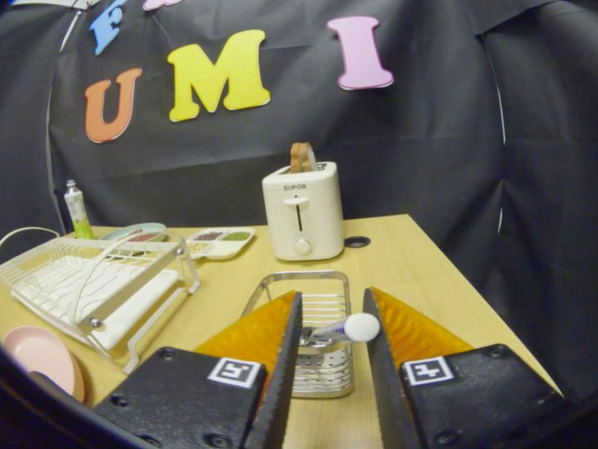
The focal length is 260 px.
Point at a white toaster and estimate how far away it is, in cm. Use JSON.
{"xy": [303, 210], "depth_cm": 41.2}
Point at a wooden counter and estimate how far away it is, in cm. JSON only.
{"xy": [423, 274], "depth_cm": 33.7}
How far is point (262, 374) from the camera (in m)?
0.063
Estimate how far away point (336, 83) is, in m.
0.711
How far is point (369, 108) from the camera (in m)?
0.728
